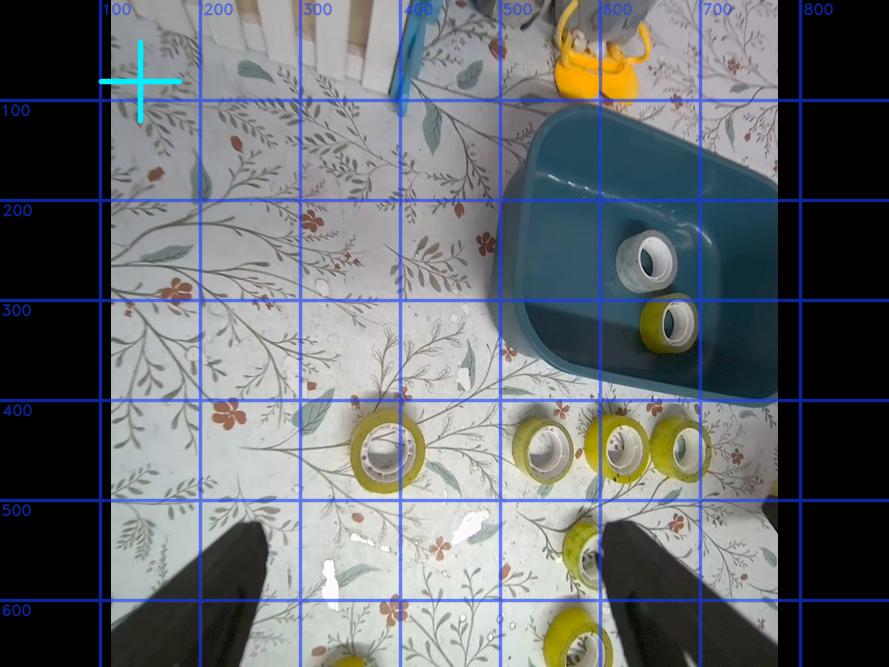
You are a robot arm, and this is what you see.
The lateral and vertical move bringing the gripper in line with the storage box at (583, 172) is 0.114 m to the right and 0.058 m up.
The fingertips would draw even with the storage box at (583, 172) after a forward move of 0.263 m.
